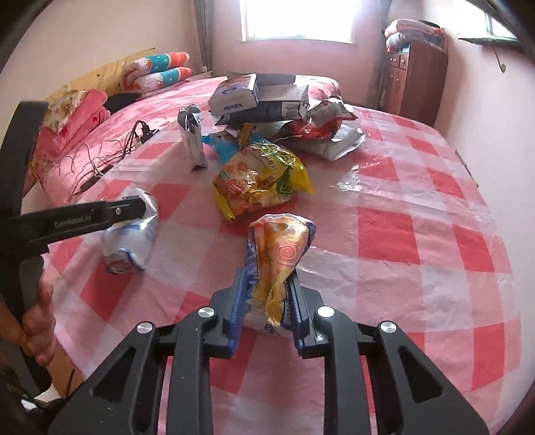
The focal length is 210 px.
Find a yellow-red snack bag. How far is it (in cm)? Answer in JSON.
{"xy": [261, 181], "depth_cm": 17.0}
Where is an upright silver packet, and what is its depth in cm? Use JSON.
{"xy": [192, 137], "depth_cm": 20.6}
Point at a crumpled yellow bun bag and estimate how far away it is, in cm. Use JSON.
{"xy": [283, 244], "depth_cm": 11.3}
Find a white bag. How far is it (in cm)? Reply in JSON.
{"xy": [130, 241], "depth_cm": 13.8}
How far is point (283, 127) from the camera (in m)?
0.233
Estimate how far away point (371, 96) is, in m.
1.898
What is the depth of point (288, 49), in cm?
187.3
